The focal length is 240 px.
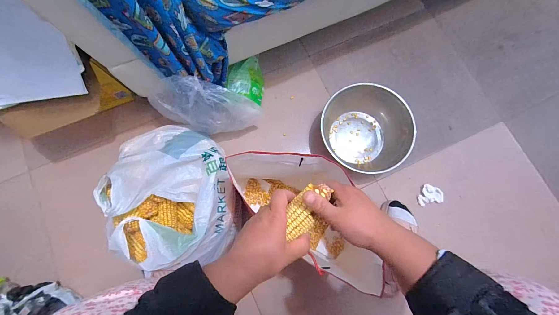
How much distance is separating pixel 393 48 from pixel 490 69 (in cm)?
38.3

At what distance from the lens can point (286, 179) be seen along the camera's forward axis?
74.1 cm

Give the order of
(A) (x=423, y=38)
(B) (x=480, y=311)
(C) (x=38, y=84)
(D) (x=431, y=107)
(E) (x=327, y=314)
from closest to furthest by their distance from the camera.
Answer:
1. (B) (x=480, y=311)
2. (C) (x=38, y=84)
3. (E) (x=327, y=314)
4. (D) (x=431, y=107)
5. (A) (x=423, y=38)

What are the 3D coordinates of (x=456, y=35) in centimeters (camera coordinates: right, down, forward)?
(68.3, -47.0, 92.1)

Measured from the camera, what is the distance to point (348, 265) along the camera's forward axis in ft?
2.293

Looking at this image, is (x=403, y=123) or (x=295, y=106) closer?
(x=403, y=123)

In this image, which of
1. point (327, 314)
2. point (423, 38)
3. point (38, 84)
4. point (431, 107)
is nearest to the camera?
point (38, 84)

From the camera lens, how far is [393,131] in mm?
739

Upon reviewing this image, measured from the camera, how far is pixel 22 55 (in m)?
0.554

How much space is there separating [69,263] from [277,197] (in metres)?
0.805

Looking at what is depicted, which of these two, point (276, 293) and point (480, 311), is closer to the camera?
point (480, 311)

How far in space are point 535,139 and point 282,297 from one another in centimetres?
116.7

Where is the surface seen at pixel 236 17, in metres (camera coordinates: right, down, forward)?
(-0.089, -0.286, 0.490)

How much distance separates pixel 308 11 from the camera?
79.0cm

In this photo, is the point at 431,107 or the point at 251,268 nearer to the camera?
the point at 251,268

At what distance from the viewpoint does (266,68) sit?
0.852 meters

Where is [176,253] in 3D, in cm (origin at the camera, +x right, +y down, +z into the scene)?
(-23.7, 22.0, 54.8)

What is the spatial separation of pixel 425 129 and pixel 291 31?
579 millimetres

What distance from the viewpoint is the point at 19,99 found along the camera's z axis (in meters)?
0.576

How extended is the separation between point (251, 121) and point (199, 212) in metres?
0.317

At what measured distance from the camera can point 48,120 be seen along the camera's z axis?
61.0 cm

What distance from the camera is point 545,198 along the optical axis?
77.6cm

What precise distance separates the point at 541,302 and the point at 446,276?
135mm
